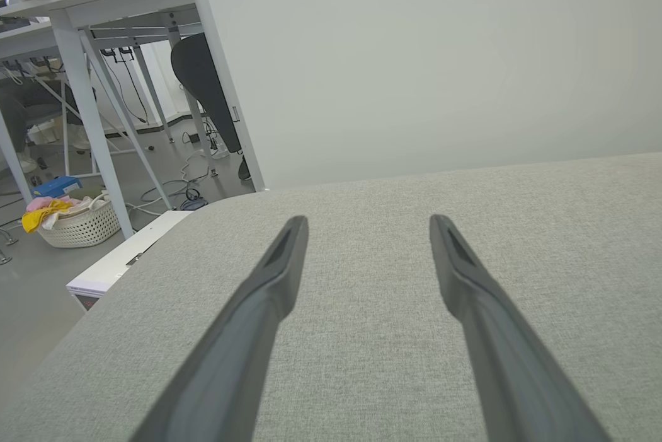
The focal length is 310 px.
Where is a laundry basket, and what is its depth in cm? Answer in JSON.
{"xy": [75, 221], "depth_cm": 111.4}
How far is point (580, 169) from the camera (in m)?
0.433
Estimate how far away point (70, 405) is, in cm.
23.1
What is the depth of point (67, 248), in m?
1.237
